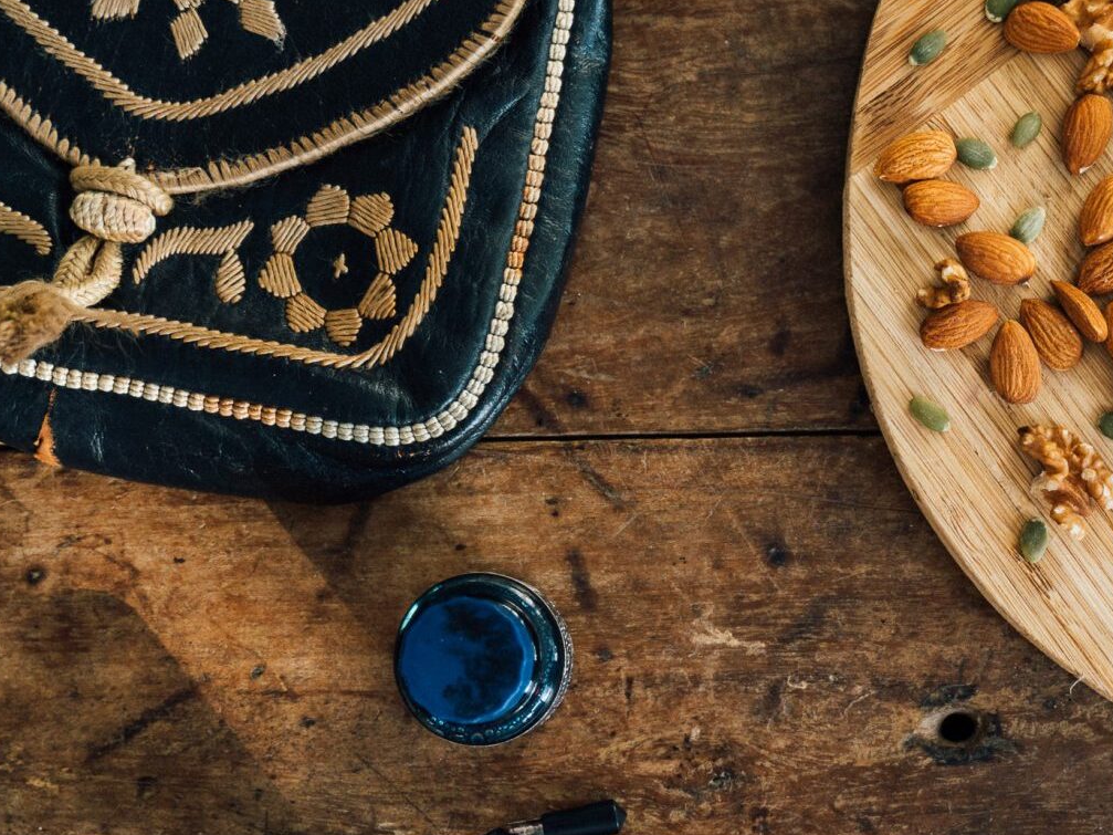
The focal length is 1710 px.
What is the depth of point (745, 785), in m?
0.468
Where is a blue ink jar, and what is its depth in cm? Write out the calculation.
Location: (480, 659)
Edge pixels: (396, 651), (571, 667)
Apparent span = sqrt((571 - 396)**2 + (667 - 651)**2) = 176 px
Real span ~ 4.6 cm
Distance = focal length * real span / apparent span = 1710 * 4.6 / 176 = 44.7 cm
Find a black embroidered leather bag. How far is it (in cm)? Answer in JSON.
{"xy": [154, 101], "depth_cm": 41.5}
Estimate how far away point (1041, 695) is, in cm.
46.8
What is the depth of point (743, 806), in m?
0.468
